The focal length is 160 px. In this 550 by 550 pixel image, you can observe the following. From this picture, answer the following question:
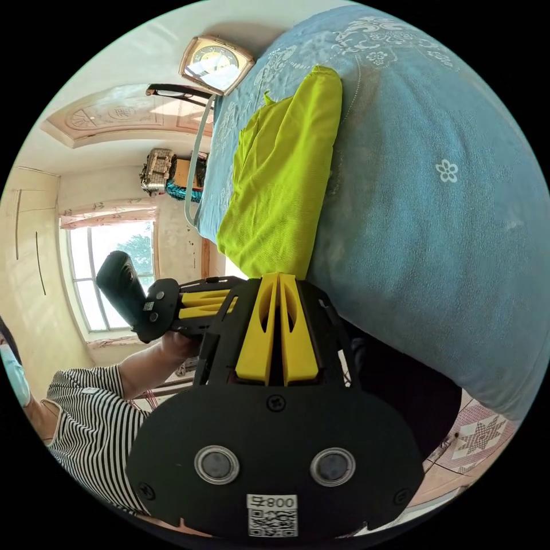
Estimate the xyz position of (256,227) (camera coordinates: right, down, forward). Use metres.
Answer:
(-0.043, -0.106, 0.321)

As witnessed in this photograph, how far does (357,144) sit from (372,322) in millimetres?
238

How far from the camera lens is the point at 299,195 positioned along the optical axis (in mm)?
201

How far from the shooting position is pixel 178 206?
2790 millimetres

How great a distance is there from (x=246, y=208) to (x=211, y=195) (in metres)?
0.60

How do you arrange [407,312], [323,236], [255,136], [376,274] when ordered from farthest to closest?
[255,136] → [323,236] → [376,274] → [407,312]

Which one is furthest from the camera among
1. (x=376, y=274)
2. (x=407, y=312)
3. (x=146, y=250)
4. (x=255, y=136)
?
(x=146, y=250)

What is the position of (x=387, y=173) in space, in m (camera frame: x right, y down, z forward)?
(0.129, -0.123, 0.138)

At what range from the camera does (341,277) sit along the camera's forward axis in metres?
0.20

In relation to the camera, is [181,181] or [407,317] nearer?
[407,317]

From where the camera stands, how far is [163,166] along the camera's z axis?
5.494 feet

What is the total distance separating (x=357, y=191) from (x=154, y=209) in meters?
3.65

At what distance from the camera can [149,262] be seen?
3.00 metres

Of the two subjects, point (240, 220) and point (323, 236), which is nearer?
point (323, 236)

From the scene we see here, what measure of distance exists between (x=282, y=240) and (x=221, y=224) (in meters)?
0.25

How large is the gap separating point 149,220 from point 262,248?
140.13 inches

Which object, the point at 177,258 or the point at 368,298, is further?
the point at 177,258

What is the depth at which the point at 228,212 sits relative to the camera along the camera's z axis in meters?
0.37

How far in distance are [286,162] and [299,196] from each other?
0.09m

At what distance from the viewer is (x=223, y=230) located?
415 millimetres

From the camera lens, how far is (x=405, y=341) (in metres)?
0.14

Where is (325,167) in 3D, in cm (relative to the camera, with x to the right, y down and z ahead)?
(6.8, -15.7, 18.9)

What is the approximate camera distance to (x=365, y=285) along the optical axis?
0.17m
